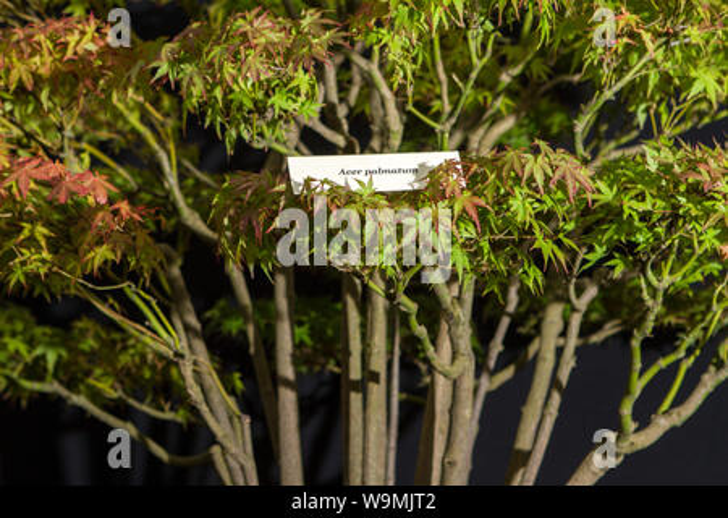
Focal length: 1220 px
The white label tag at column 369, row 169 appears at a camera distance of 61 centimeters.
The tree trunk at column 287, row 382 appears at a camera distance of 81 centimeters.
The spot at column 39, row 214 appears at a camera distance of 68 centimeters.
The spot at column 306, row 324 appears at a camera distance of 88 centimeters.
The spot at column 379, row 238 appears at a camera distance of 58 centimeters.
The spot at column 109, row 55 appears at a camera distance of 68 centimeters.
